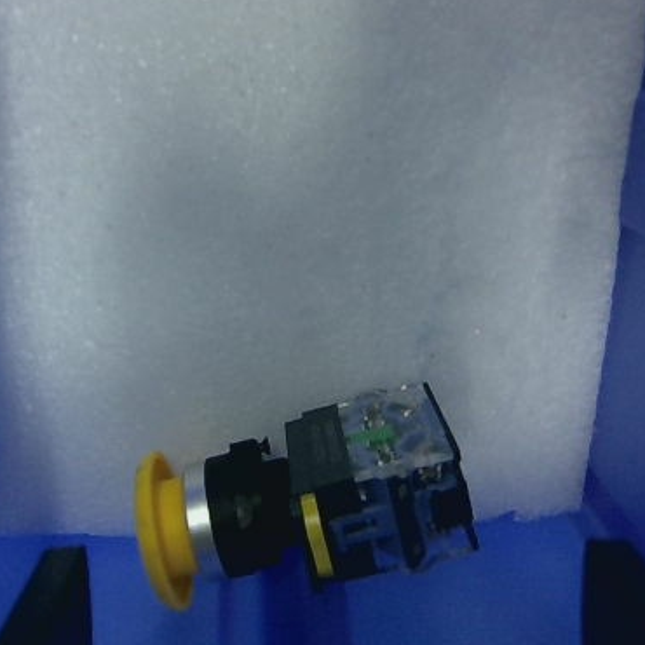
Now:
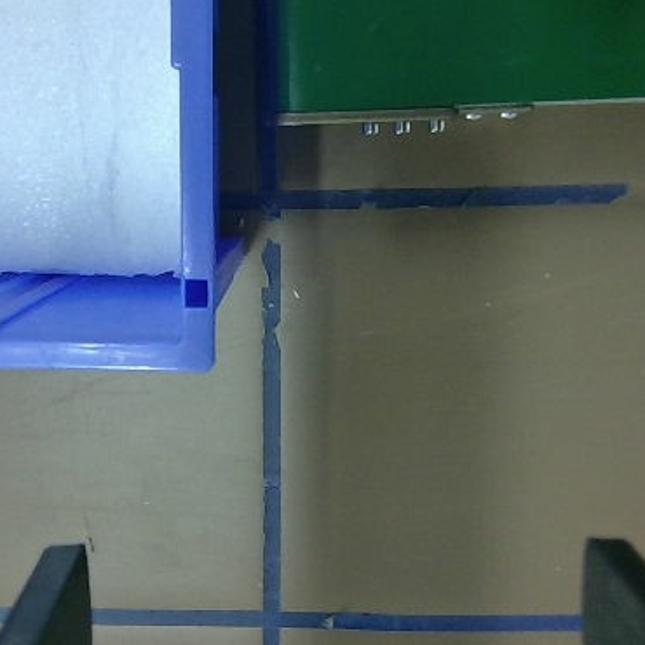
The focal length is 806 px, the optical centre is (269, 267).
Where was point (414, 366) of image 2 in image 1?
out of view
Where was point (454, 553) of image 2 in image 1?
out of view
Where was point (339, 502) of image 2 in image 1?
out of view
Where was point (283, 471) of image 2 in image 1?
out of view
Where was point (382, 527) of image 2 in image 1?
out of view
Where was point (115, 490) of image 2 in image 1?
out of view
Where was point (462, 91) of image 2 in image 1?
out of view
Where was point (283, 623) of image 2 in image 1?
out of view
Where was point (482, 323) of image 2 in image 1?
out of view
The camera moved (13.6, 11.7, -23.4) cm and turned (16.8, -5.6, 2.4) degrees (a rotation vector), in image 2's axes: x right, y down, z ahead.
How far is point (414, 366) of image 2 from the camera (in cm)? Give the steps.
Same point in image 1: out of view, so can't triangulate
Depth by eye ≈ 43.4 cm
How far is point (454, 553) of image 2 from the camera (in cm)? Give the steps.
Same point in image 1: out of view, so can't triangulate
Depth by eye ≈ 44.8 cm
